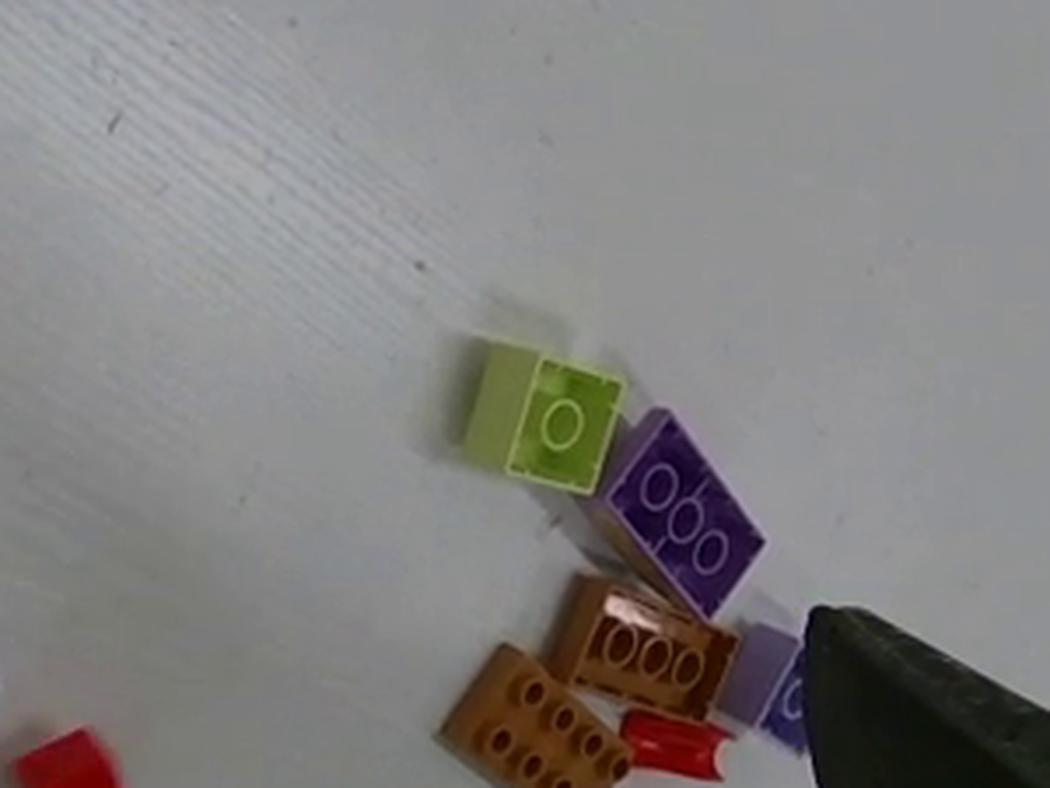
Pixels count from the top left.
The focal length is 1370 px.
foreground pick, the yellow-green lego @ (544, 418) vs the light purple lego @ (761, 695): the yellow-green lego
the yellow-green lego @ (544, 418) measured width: 4 cm
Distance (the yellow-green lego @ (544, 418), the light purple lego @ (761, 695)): 14 cm
